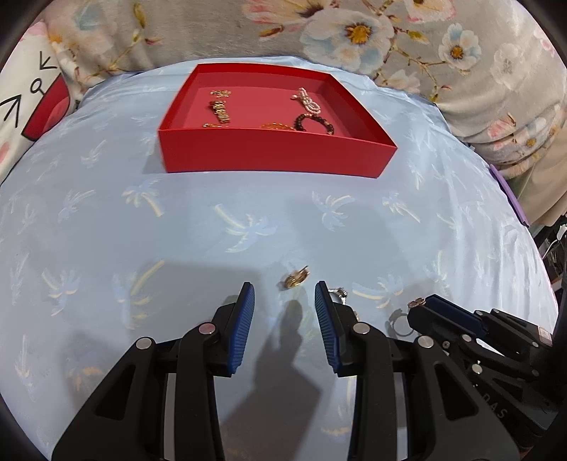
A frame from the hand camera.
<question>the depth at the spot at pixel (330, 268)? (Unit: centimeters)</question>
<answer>approx. 16.0 cm</answer>
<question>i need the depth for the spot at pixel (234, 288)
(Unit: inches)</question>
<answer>approx. 5.4 in</answer>
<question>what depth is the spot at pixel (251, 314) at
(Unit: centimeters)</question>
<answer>approx. 11.0 cm</answer>
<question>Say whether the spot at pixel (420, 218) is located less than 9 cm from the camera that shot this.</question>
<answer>nope</answer>
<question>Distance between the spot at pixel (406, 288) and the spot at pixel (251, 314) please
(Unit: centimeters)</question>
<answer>approx. 13.5 cm</answer>
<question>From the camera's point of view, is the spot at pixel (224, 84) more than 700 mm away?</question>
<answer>nope</answer>
